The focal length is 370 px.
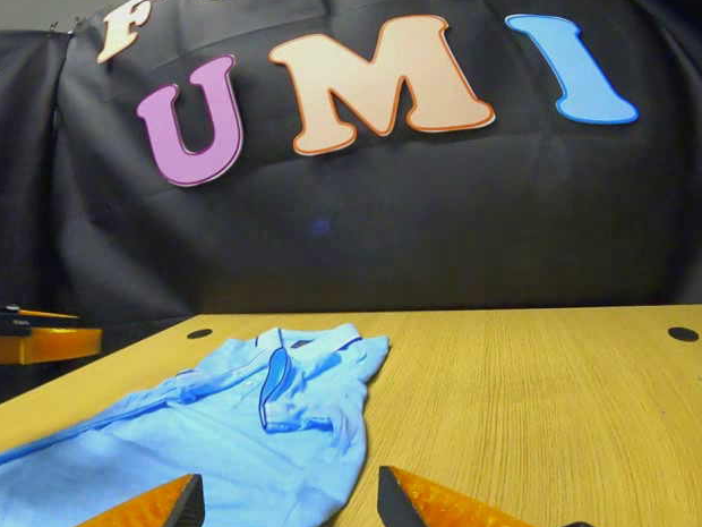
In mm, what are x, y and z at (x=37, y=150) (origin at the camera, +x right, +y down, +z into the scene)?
(-890, -451, 735)

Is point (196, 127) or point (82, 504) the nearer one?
point (82, 504)

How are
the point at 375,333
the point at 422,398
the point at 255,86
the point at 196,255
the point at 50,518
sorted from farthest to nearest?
1. the point at 196,255
2. the point at 255,86
3. the point at 375,333
4. the point at 422,398
5. the point at 50,518

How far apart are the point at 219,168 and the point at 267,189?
0.400 feet

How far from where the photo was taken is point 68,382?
18.71 inches

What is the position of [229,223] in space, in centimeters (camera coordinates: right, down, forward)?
(-24.8, -9.9, 72.3)

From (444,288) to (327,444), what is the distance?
42.7cm

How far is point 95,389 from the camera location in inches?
17.36

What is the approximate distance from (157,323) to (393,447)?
74.4cm

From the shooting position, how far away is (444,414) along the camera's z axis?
31.2 centimetres

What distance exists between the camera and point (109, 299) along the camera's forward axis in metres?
0.80

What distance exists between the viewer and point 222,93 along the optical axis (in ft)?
2.16

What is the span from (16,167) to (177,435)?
3.258 ft

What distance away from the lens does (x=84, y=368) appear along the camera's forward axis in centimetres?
53.6

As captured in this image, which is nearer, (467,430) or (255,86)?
(467,430)

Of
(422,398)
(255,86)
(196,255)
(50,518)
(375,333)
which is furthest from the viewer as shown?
(196,255)

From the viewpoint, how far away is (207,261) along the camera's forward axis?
2.477ft

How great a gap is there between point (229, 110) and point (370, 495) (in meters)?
0.76

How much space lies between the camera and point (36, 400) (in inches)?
15.85

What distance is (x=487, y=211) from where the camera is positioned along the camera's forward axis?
23.04 inches

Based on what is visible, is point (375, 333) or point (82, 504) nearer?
point (82, 504)

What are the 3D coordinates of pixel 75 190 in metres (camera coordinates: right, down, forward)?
(-0.759, -0.278, 0.801)

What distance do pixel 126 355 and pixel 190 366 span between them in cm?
21.3
